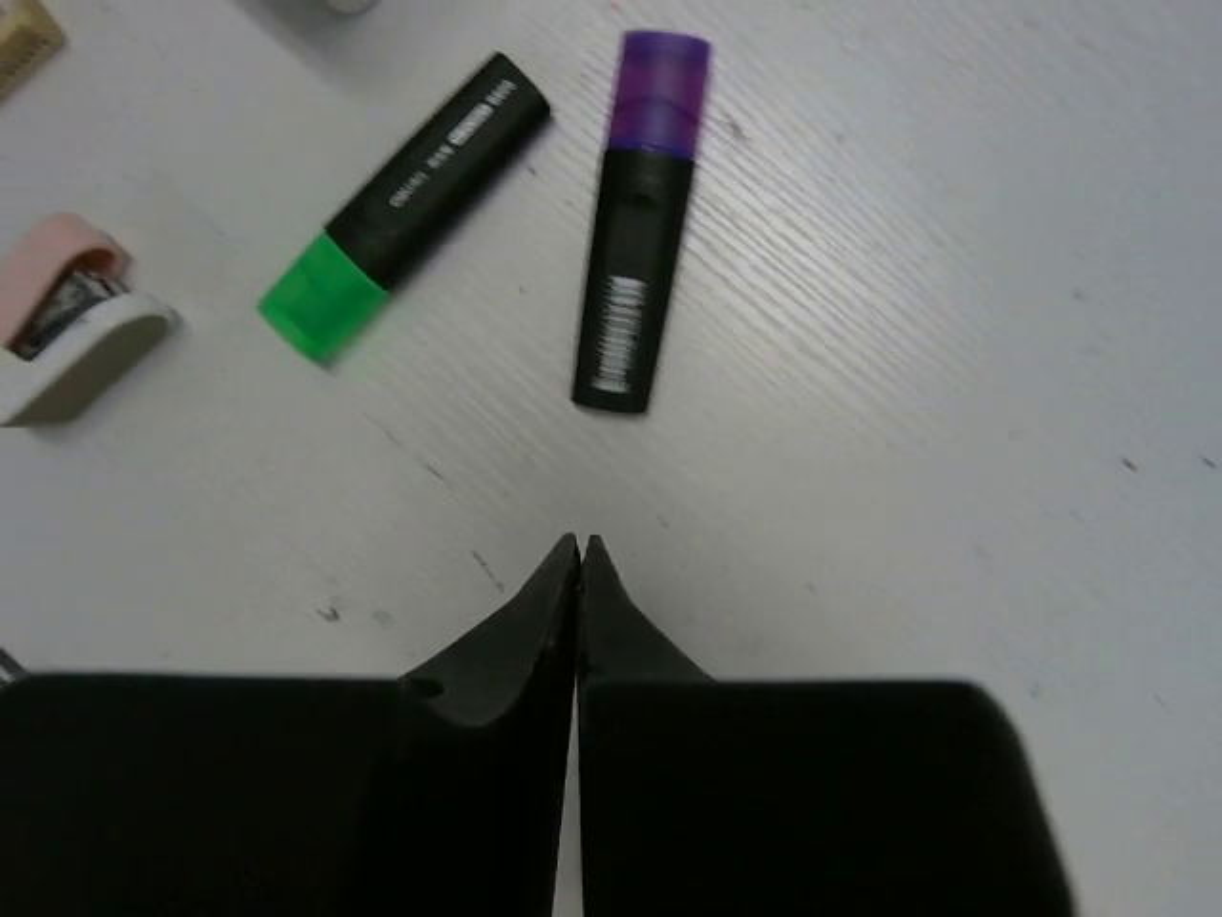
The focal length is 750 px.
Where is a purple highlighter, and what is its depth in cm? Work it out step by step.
Position in the image: (663, 67)
Opposite edges: (596, 214), (683, 229)
Size in pixels = sqrt((683 - 596)^2 + (229 - 214)^2) = 88 px
True size ≈ 2.5 cm
Distance = focal length * true size / size in pixels = 750 * 2.5 / 88 = 21.3 cm
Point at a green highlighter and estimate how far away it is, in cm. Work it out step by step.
Position in the image: (396, 218)
Opposite edges: (289, 340), (523, 75)
Size in pixels = sqrt((523 - 289)^2 + (340 - 75)^2) = 354 px
True size ≈ 10.2 cm
Distance = focal length * true size / size in pixels = 750 * 10.2 / 354 = 21.6 cm
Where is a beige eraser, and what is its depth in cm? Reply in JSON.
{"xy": [44, 39], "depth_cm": 23.0}
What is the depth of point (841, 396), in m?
0.222
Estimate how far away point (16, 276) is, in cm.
22.1
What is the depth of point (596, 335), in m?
0.216
